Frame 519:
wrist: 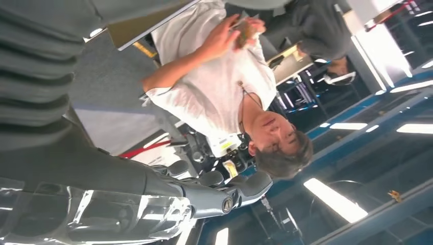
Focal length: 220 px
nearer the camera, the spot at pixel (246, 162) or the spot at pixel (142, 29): spot at pixel (142, 29)
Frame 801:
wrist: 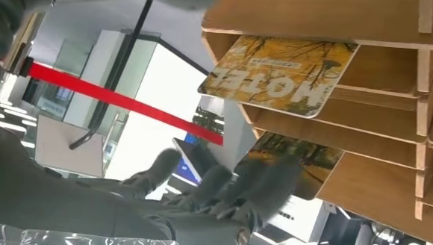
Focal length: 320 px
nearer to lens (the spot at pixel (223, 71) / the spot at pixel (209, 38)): spot at pixel (223, 71)
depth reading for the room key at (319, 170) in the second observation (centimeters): 17
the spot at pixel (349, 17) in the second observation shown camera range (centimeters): 12
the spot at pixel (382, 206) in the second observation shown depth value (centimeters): 20
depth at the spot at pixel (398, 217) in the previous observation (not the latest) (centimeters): 190
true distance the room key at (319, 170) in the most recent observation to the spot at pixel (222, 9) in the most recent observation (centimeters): 10
